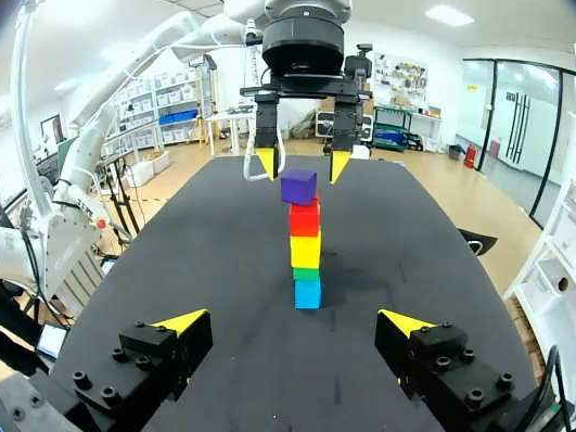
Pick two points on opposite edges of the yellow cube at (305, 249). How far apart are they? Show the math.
True size ≈ 3.1 cm
Edges: (291, 249), (320, 249)
Apparent size = 320 - 291 = 29 px
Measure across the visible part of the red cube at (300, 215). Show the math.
True size ≈ 3.0 cm
Edges: (290, 215), (319, 215)
Apparent size = 319 - 290 = 29 px
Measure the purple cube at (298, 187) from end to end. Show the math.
True size ≈ 3.7 cm
Edges: (298, 169), (298, 204)
Apparent size = 204 - 169 = 35 px
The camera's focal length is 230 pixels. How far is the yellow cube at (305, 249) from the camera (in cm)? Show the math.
Depth = focal length * true size / apparent size = 230 * 3.1 / 29 = 24.6 cm
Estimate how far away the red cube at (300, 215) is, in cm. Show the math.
Depth = focal length * true size / apparent size = 230 * 3.0 / 29 = 23.8 cm
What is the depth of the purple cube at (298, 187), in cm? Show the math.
Depth = focal length * true size / apparent size = 230 * 3.7 / 35 = 24.3 cm
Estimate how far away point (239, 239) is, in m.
0.39
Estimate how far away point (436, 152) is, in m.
3.99
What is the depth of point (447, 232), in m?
0.41
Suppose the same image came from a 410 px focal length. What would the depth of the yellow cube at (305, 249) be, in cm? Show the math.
Depth = focal length * true size / apparent size = 410 * 3.1 / 29 = 43.8 cm
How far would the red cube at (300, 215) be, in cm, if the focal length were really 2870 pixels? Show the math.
Depth = focal length * true size / apparent size = 2870 * 3.0 / 29 = 296.9 cm
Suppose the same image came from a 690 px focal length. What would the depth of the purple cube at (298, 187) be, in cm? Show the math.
Depth = focal length * true size / apparent size = 690 * 3.7 / 35 = 72.9 cm
